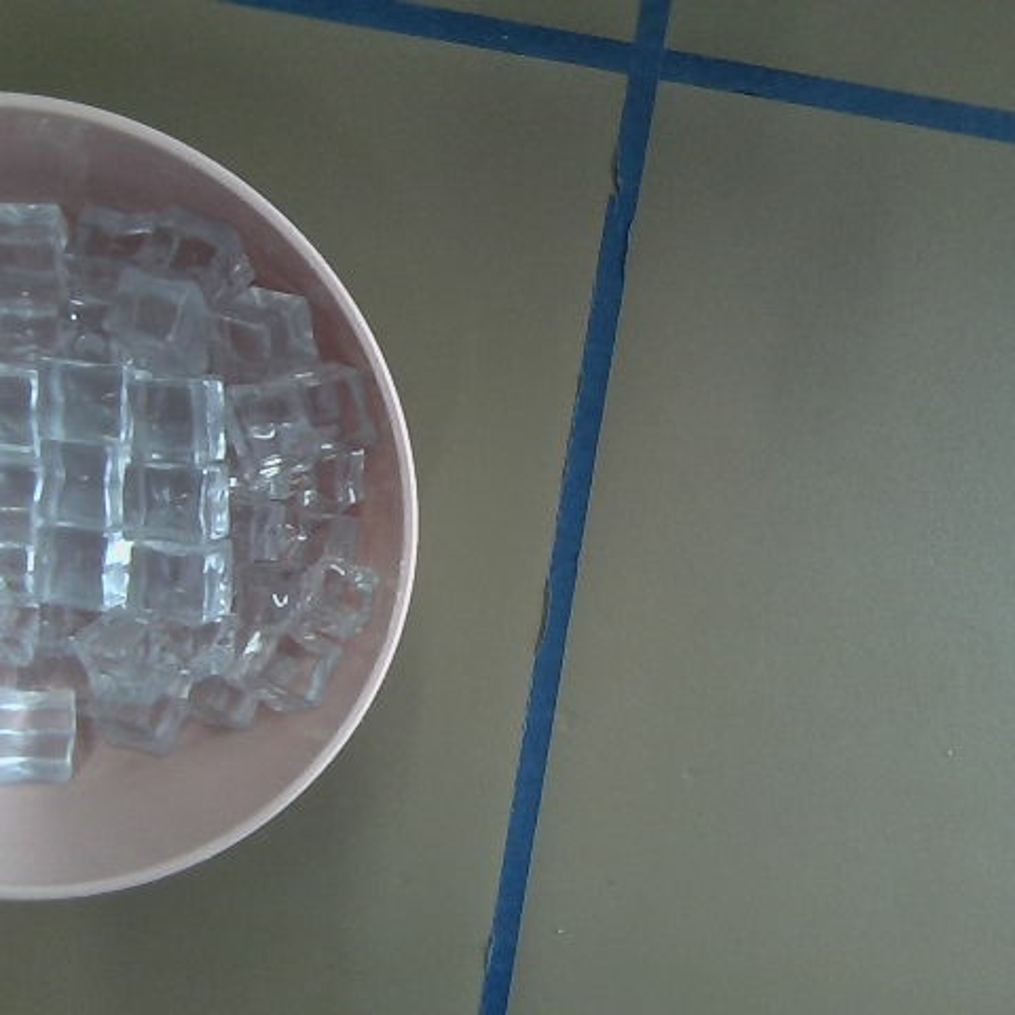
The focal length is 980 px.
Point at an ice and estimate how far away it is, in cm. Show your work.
Position in the image: (28, 734)
Opposite edges: (26, 690), (26, 781)
Apparent size = 781 - 690 = 91 px
Real size ≈ 2.7 cm
Depth = focal length · real size / apparent size = 980 · 2.7 / 91 = 29.1 cm
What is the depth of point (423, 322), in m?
0.333
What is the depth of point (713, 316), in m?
0.338
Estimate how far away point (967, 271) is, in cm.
34.0
